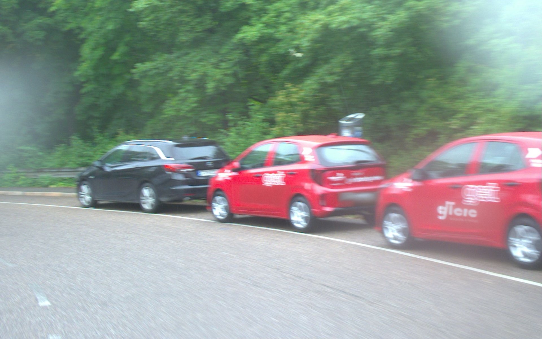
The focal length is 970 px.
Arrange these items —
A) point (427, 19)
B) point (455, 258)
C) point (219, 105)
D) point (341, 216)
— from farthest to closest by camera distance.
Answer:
1. point (219, 105)
2. point (427, 19)
3. point (341, 216)
4. point (455, 258)

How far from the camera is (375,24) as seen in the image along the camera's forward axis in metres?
19.1

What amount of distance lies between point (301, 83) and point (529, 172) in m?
14.1

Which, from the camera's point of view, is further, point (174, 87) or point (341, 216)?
point (174, 87)

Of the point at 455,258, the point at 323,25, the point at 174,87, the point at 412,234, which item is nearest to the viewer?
the point at 455,258

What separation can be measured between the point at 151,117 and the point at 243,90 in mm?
4392

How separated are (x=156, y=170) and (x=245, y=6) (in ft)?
20.9

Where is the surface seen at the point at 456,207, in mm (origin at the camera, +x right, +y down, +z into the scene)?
(2240, 488, 11588)

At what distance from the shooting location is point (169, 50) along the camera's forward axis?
95.6 ft

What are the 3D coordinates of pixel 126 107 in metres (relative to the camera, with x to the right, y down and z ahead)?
(-4.77, -1.94, 32.32)

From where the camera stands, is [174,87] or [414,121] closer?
[414,121]

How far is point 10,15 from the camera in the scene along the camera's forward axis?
1212 inches

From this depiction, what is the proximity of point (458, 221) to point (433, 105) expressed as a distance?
8.44 meters

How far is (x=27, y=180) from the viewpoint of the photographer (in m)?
30.7

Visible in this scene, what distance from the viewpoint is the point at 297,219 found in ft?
50.5

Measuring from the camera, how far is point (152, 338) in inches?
304

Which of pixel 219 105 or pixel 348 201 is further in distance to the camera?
pixel 219 105

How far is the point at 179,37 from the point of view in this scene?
26023 mm

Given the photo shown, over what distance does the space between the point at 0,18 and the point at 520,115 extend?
19761 millimetres

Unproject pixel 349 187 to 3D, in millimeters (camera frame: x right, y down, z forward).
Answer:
(1238, 329, 14902)

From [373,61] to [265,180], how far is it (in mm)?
5680

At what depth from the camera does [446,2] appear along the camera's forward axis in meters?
18.3

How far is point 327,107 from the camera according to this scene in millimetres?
23007
